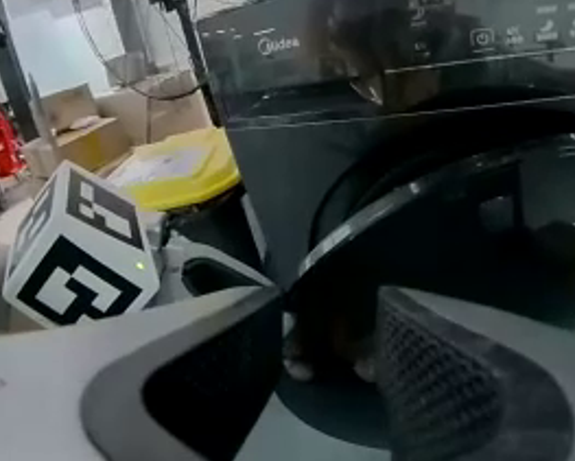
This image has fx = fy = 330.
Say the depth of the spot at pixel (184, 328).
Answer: Roughly 8.6 cm.
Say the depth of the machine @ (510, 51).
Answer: Roughly 20.2 cm.
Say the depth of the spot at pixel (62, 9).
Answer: Roughly 131.5 cm.
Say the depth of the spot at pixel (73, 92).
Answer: Roughly 118.2 cm.
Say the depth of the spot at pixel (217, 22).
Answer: Roughly 30.2 cm.
